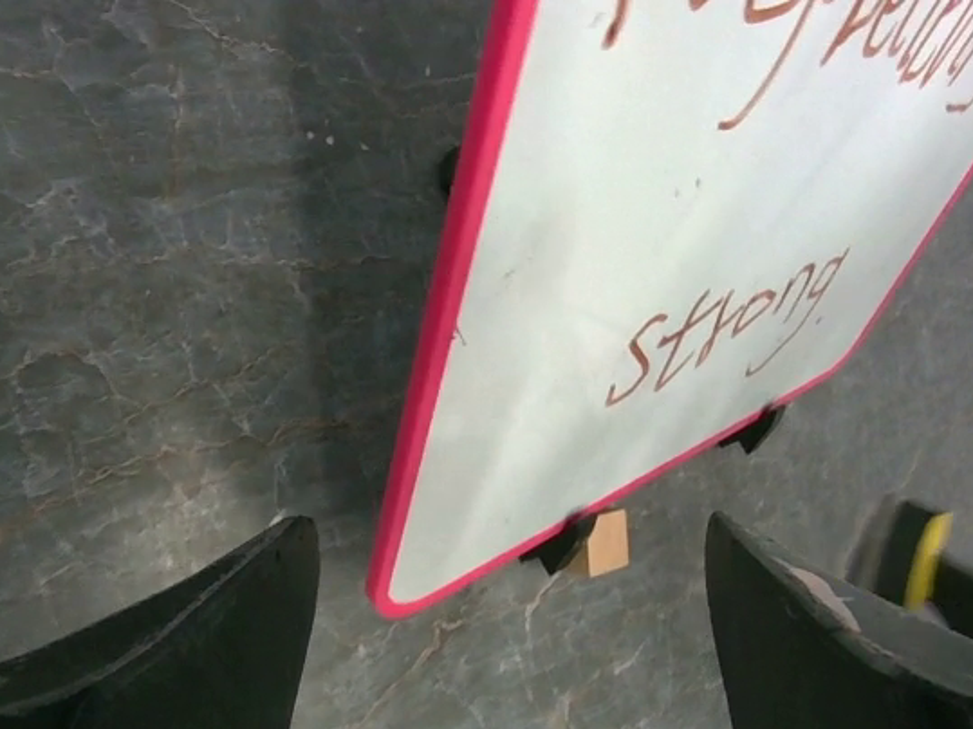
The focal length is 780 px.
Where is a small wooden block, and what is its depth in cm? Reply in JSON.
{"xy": [603, 558], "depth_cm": 32.7}
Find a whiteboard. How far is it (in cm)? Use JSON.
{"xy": [726, 148], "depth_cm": 20.9}
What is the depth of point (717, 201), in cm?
22.5
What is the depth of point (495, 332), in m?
0.19
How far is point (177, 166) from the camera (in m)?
0.24
